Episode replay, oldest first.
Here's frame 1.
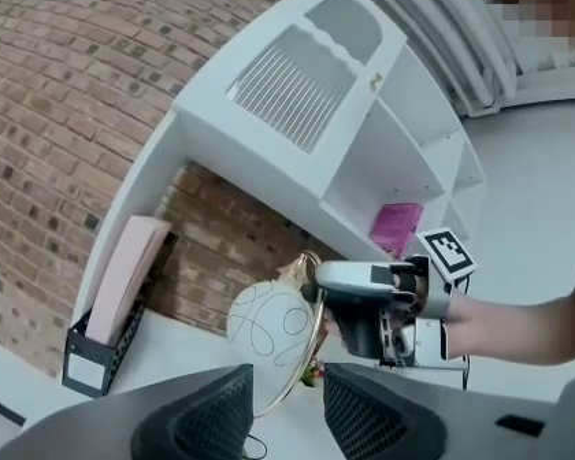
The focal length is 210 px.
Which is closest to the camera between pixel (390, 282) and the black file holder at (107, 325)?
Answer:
pixel (390, 282)
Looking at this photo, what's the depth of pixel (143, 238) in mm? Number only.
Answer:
259
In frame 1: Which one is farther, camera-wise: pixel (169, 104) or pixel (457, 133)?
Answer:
pixel (457, 133)
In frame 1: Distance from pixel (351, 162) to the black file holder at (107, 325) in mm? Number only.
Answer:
795
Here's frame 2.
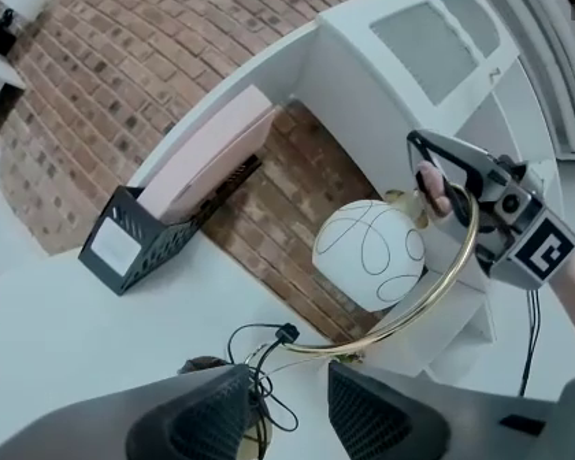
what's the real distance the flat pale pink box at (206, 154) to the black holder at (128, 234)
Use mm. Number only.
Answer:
142
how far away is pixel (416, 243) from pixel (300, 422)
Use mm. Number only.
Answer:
373
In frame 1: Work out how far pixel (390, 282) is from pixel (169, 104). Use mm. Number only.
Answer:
734
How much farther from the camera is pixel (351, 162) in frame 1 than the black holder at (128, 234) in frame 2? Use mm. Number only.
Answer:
492
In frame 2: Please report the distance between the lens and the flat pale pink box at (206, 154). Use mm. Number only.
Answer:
240
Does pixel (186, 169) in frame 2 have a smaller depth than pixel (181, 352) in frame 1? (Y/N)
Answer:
Y
